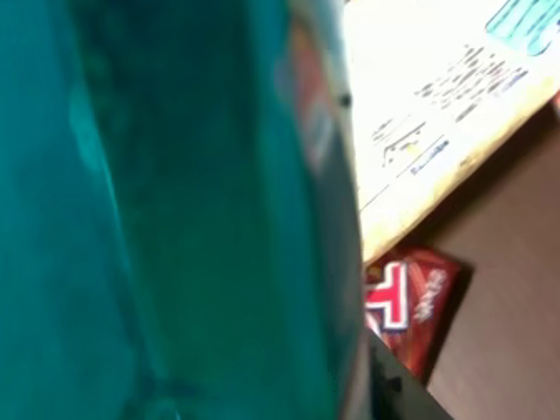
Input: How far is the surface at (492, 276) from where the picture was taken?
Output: 260 mm
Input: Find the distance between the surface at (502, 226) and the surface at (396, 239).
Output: 50 mm
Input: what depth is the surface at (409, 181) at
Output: 255 mm
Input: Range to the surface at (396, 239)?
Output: 257 mm
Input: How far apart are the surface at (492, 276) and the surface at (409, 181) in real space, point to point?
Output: 57 mm
